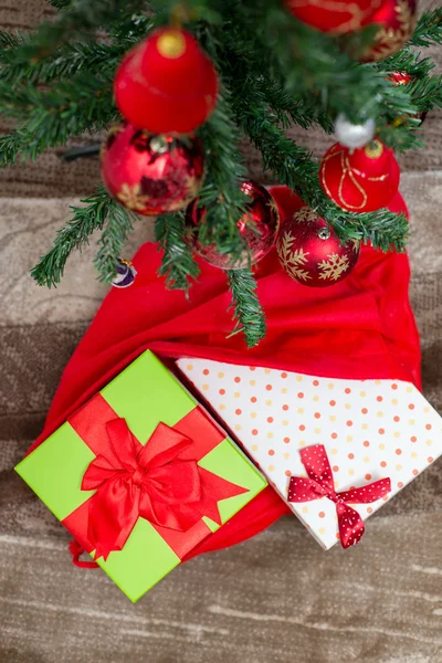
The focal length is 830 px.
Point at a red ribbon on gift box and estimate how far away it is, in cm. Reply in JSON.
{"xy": [147, 481], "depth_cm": 89.5}
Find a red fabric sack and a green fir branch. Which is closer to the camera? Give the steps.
Red fabric sack: at (291, 339), depth ~ 96.9 cm
Green fir branch: at (222, 183), depth ~ 63.4 cm
Comparison: 63.4 < 96.9
Closer: green fir branch
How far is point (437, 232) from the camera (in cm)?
109.8
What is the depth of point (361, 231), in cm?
72.5
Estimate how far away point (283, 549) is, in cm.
107.2
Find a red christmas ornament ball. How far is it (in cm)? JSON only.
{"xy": [167, 83], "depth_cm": 54.4}
